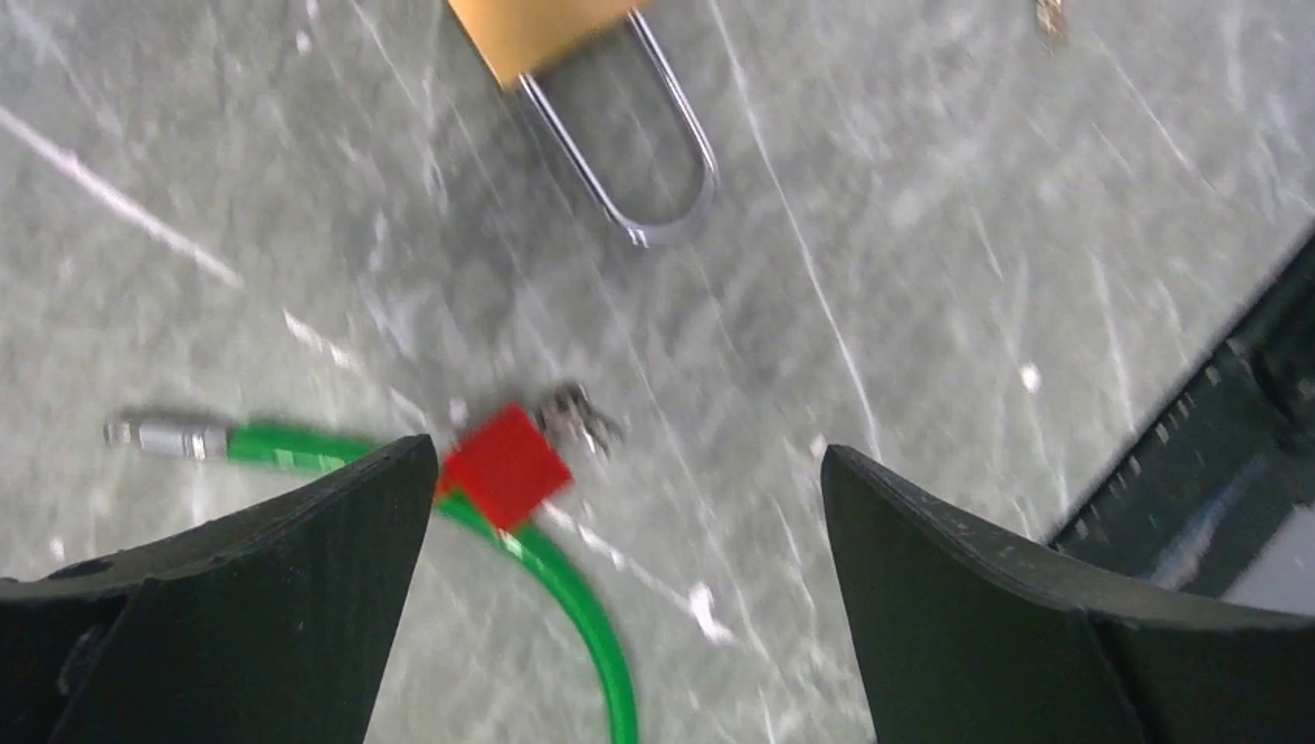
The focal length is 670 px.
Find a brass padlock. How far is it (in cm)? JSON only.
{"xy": [528, 31], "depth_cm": 19.9}
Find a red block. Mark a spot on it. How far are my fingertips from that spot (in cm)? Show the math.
Where the fingertips would meet: at (628, 454), depth ≈ 14.9 cm
Red block: at (504, 468), depth ≈ 21.7 cm
Ahead = object depth − fingertip depth = 21.7 − 14.9 = 6.8 cm
Right of the fingertips ≈ -4.3 cm
Down from the fingertips ≈ 1.3 cm
Distance = √(ahead² + right² + down²) = √(6.8² + (-4.3)² + 1.3²) = 8.1 cm
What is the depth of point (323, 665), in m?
0.10
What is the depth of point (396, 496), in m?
0.13
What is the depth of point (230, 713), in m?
0.08
